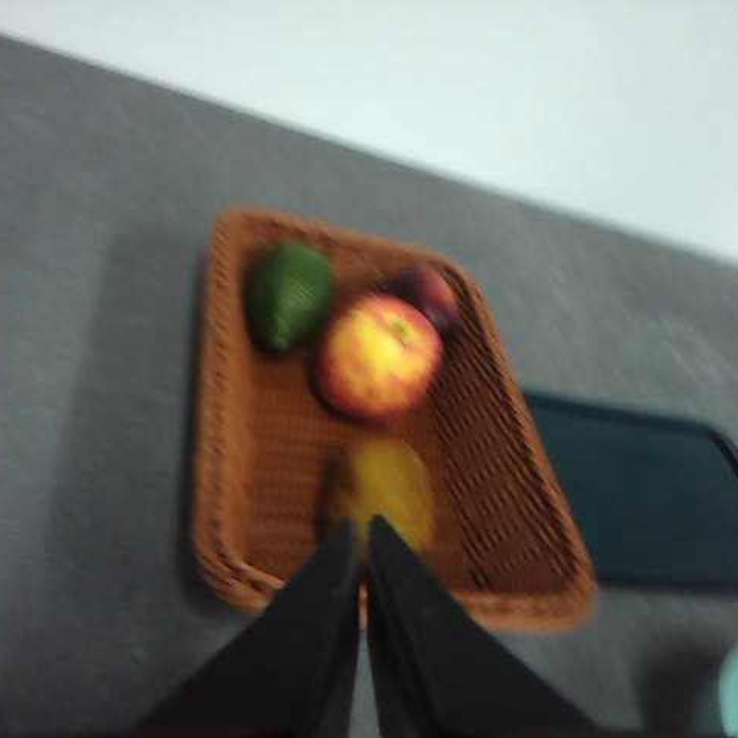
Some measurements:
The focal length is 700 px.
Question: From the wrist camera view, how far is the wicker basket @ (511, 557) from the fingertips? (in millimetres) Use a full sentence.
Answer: From the end effector fingertips to the wicker basket @ (511, 557) it is 271 millimetres.

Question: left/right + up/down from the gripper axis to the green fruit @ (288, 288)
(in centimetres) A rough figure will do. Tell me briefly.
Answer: Move 5 centimetres to the left and 3 centimetres down.

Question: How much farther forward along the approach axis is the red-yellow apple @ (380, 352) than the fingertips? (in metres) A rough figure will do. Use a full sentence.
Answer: The gripper's remaining advance to be level with the red-yellow apple @ (380, 352) is 0.26 metres.

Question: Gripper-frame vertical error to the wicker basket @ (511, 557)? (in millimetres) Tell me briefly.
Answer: It's 153 millimetres down.

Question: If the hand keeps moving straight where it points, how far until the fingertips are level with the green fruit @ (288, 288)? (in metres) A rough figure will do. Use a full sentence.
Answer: The approach-axis offset between the TCP and the green fruit @ (288, 288) is 0.31 metres.

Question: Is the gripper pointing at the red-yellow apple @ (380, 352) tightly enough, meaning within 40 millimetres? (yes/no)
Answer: No.

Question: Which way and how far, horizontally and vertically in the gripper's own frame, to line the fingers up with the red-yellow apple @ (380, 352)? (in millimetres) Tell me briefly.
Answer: Go 8 millimetres to the right and 57 millimetres down.

